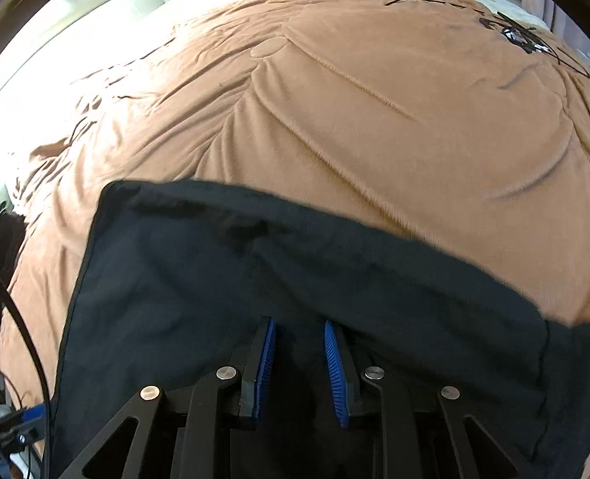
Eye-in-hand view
what is distance of the brown blanket at x=385, y=125 to the camera
Give it in metres. About 0.164 metres
Let me know the depth of the point at x=167, y=354. Give it in metres. About 0.132 metres
Which is the closer of the two, the point at x=395, y=272 or the pants at x=261, y=279? The point at x=395, y=272
